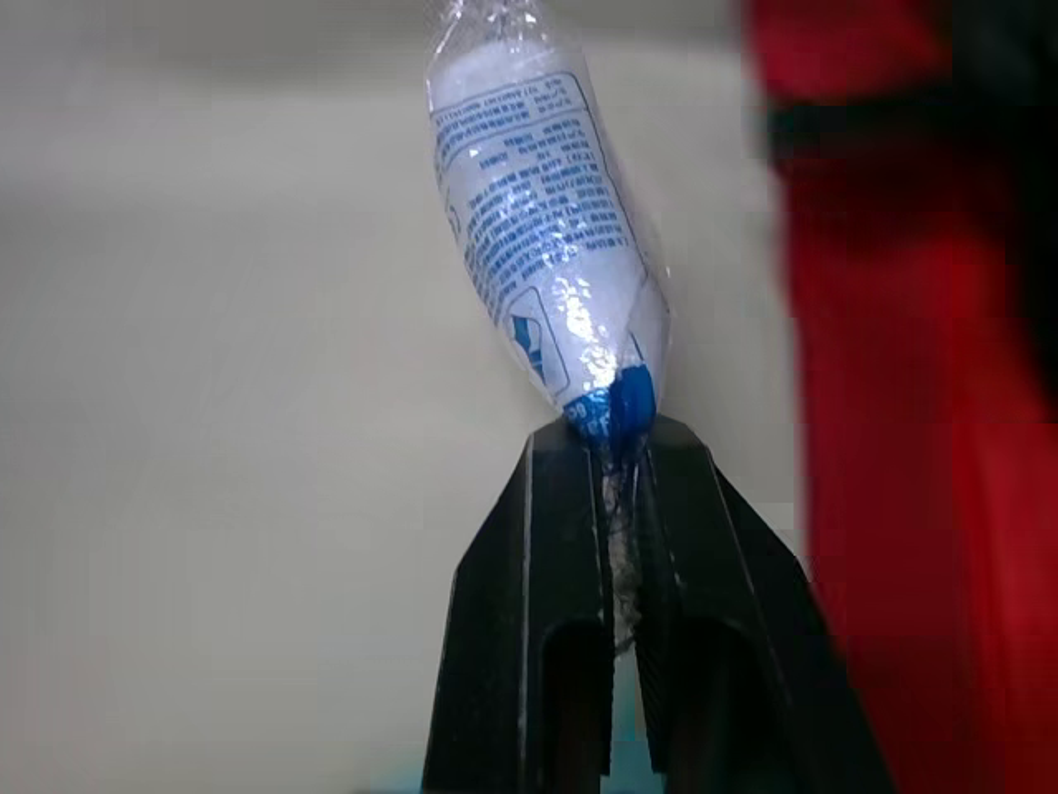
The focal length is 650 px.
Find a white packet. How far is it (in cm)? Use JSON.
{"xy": [552, 247], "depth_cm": 9.9}
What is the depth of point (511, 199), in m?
0.103
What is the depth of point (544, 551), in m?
0.065
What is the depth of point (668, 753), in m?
0.068
